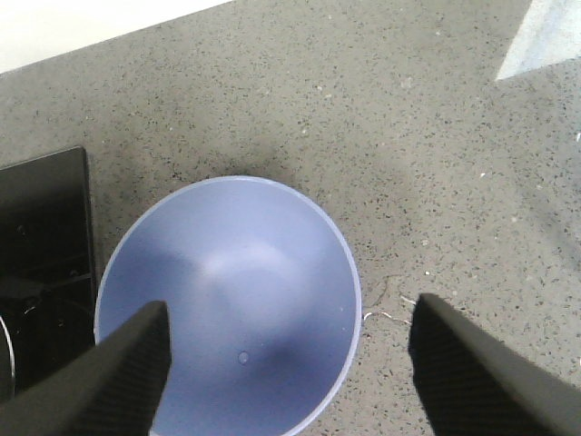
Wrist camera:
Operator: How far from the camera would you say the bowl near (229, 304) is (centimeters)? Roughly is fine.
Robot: 31 centimeters, roughly.
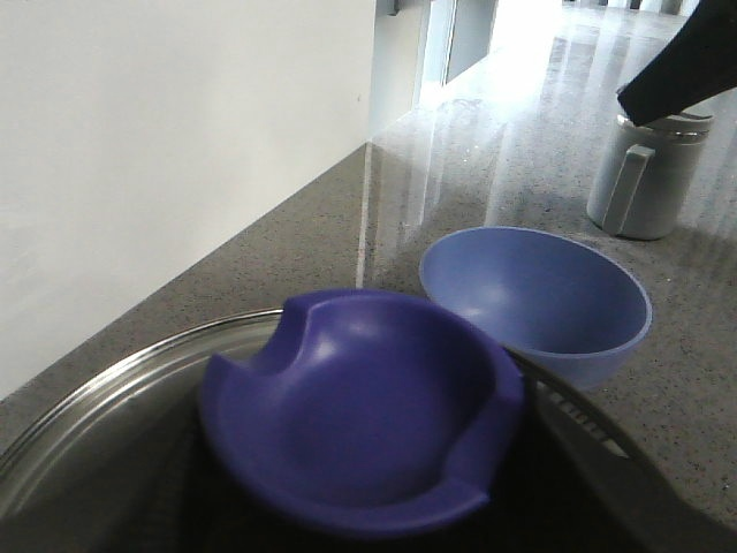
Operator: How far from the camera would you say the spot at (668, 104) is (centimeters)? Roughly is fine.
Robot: 30 centimeters, roughly.
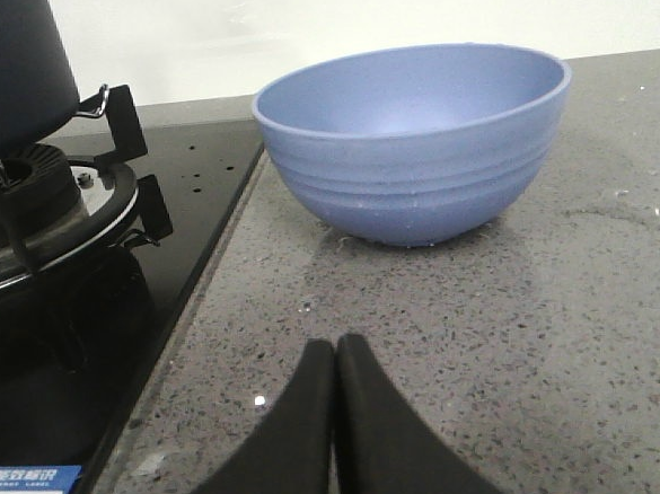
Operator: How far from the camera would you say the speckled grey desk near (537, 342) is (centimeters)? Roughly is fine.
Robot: 21 centimeters, roughly.
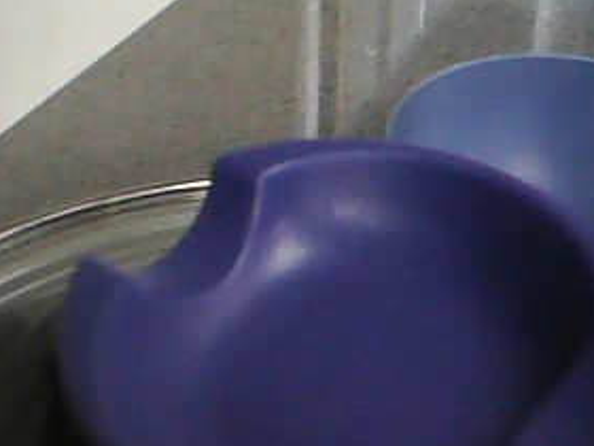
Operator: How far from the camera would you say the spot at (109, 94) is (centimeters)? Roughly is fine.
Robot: 53 centimeters, roughly.
